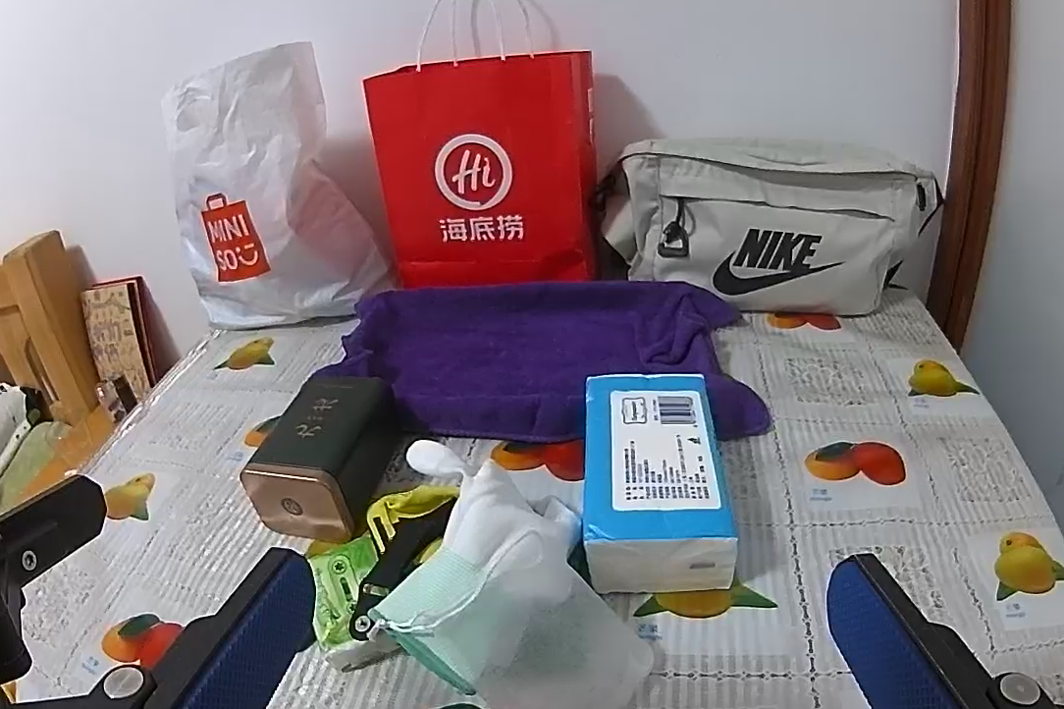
If you covered the half of the photo that does show the grey Nike bag at (x=774, y=225), which half would stay visible, right or left? Return JSON. -> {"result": "left"}
Suppose the robot's fingers can barely span the grey Nike bag at (x=774, y=225). Would they span the blue tissue pack? Return JSON. -> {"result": "yes"}
Would you advise leaving a bigger empty area for the blue tissue pack than for the grey Nike bag at (x=774, y=225) on a desk? Return JSON. -> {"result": "no"}
